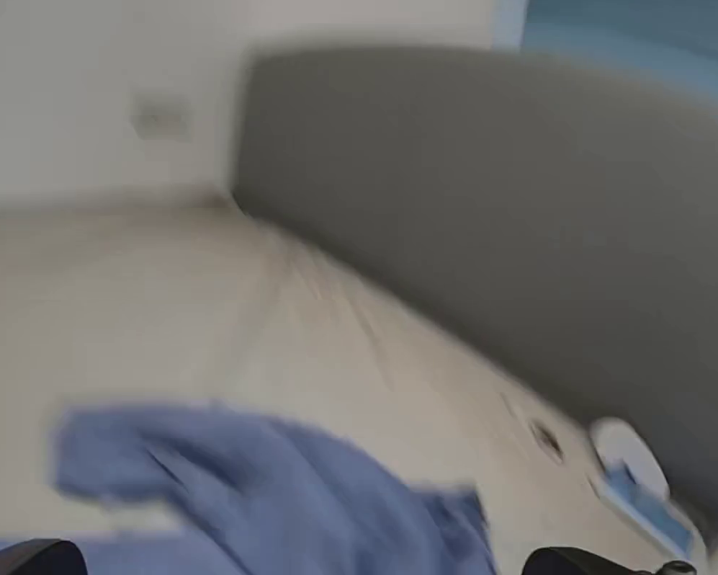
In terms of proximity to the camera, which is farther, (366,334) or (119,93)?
(119,93)

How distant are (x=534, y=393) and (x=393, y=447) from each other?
29.4 cm

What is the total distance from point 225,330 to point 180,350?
9.1 cm

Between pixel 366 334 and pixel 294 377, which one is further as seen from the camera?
pixel 366 334

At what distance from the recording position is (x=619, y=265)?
1.640 ft

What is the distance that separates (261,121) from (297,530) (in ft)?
3.686

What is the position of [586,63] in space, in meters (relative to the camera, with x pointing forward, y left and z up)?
(0.503, -0.341, 0.340)

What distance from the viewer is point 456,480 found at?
41.2 centimetres

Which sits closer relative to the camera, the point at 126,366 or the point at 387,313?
the point at 126,366

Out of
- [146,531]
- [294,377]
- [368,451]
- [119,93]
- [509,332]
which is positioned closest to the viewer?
[146,531]

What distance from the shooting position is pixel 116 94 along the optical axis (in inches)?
38.47

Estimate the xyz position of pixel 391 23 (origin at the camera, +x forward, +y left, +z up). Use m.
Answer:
(0.837, -0.090, 0.613)

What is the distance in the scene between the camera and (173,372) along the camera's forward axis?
45.0cm

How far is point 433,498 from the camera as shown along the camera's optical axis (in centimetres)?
36.6

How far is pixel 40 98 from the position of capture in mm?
830

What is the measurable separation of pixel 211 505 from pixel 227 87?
4.159 ft

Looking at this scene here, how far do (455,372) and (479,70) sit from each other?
0.506 meters

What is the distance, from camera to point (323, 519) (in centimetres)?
28.4

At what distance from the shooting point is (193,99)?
3.745 ft

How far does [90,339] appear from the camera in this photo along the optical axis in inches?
18.01

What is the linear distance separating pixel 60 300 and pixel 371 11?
0.921 metres

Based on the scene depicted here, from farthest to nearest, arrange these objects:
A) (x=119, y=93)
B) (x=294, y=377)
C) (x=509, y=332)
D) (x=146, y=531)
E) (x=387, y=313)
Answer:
(x=119, y=93) > (x=387, y=313) > (x=509, y=332) > (x=294, y=377) > (x=146, y=531)

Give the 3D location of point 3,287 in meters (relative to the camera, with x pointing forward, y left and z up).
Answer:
(0.505, 0.576, 0.024)
